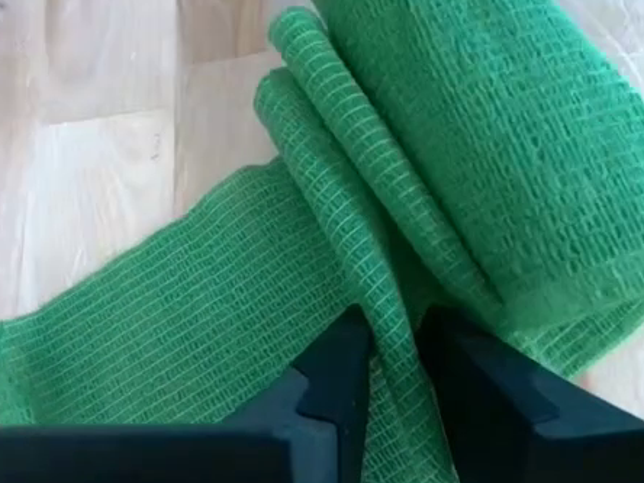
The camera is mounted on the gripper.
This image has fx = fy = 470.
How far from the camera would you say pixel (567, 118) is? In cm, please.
It's roughly 8.0 centimeters from the lens.
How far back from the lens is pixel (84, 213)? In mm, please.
It's roughly 133 millimeters from the lens.
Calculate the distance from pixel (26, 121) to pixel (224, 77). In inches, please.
My estimate is 2.4 inches.
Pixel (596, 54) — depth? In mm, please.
I'd estimate 84 millimeters.
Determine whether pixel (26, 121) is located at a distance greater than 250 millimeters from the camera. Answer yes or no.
no
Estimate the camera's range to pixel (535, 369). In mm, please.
71 millimeters or so.
